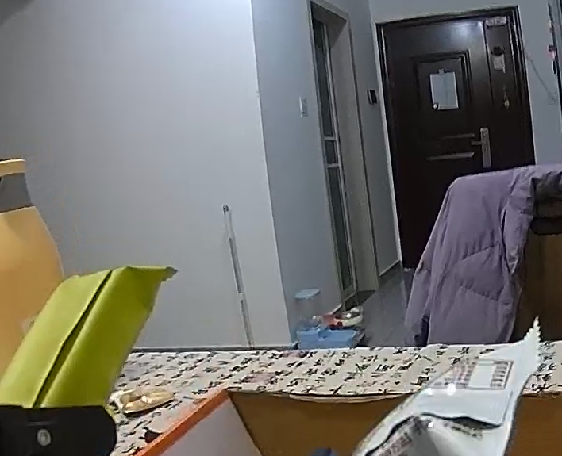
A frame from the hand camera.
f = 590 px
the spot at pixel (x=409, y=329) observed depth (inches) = 50
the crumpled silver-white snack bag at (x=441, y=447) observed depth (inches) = 4
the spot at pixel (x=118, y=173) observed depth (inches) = 128
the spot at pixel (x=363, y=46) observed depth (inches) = 178
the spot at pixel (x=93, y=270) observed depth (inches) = 134
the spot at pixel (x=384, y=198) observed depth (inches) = 186
